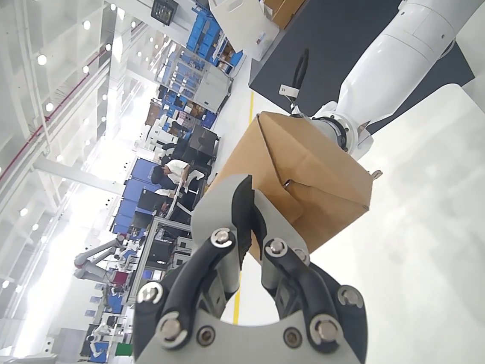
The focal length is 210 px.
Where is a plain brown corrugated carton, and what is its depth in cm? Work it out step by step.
Position in the image: (313, 182)
Edges: (241, 139), (356, 219)
Apparent size = sqrt((356 - 241)^2 + (219 - 139)^2) = 140 px
Actual size: about 8.4 cm
Depth = focal length * actual size / apparent size = 210 * 8.4 / 140 = 12.6 cm
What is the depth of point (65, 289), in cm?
597.1
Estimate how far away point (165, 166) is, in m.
3.52
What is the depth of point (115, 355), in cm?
522.4
